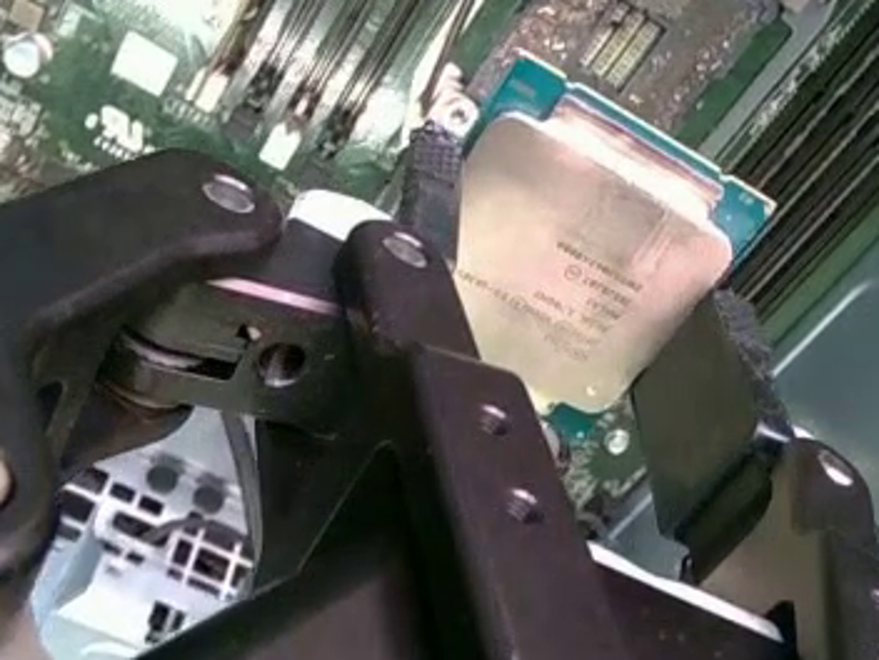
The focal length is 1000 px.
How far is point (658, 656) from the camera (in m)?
0.08
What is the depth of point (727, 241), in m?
0.15
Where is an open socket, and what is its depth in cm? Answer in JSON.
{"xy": [658, 3], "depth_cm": 23.2}
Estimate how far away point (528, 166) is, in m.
0.14
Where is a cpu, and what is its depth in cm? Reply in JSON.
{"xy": [595, 241], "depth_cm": 14.6}
